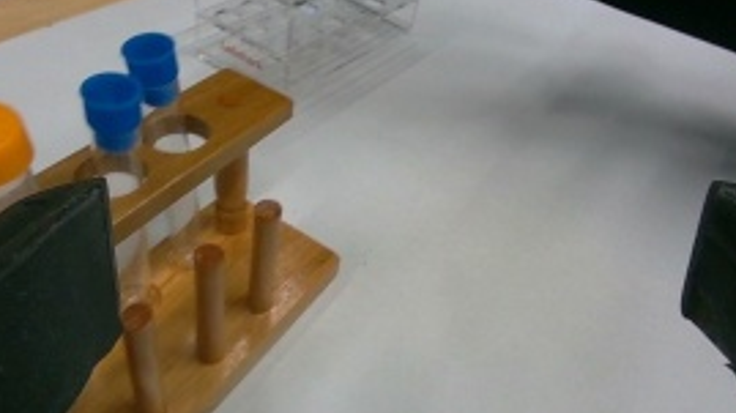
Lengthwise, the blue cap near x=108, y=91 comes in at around 22 mm.
